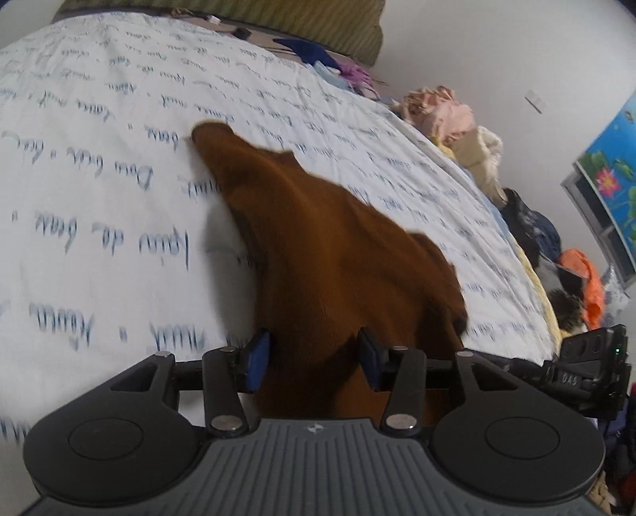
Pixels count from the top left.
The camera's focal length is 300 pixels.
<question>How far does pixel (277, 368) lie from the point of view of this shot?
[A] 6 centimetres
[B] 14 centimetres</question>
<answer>[B]</answer>
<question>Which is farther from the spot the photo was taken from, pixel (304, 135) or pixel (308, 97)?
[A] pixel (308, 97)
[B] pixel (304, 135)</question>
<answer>[A]</answer>
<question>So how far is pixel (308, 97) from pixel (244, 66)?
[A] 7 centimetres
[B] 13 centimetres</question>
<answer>[B]</answer>
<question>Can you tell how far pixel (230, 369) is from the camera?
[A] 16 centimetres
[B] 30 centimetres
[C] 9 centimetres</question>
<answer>[C]</answer>
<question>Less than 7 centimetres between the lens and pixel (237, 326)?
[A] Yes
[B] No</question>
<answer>[B]</answer>
